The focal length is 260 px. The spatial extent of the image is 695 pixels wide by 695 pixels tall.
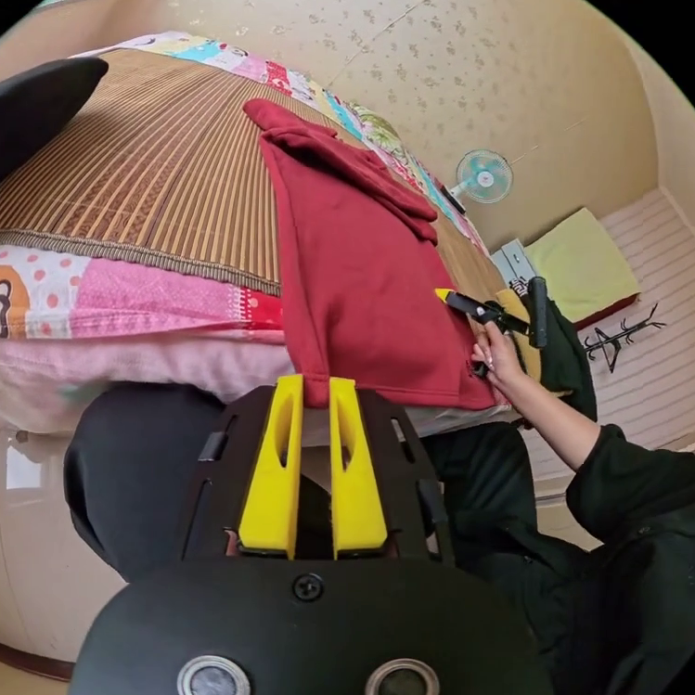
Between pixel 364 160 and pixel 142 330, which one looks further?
pixel 364 160

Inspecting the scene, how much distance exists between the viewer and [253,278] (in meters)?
0.223

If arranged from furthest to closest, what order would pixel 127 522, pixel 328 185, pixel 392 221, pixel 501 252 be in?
pixel 501 252
pixel 392 221
pixel 328 185
pixel 127 522

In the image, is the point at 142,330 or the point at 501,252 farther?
the point at 501,252

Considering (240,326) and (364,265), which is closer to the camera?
(240,326)

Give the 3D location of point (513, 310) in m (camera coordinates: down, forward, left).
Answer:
(-0.123, 0.710, -0.499)

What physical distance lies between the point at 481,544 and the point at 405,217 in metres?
0.710

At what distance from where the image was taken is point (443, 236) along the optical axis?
3.024 feet

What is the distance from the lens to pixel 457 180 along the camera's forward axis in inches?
64.84

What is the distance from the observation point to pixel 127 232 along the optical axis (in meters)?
0.159

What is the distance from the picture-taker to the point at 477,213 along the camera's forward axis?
214.7 centimetres

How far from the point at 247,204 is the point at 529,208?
9.489 feet

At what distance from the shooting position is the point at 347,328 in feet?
0.894

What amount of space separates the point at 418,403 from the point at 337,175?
1.430 feet

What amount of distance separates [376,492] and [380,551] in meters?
0.018

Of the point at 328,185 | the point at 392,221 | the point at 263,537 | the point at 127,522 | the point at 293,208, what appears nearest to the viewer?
the point at 263,537

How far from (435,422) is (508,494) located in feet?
0.814

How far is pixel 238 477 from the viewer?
0.224ft

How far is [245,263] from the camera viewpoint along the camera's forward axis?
22.4 cm

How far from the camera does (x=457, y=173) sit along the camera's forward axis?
1.617 metres

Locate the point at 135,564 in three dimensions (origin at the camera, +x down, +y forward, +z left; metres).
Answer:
(0.147, 0.102, 0.147)

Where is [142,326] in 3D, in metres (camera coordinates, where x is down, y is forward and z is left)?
(-0.019, 0.148, 0.141)

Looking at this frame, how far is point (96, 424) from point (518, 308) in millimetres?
921
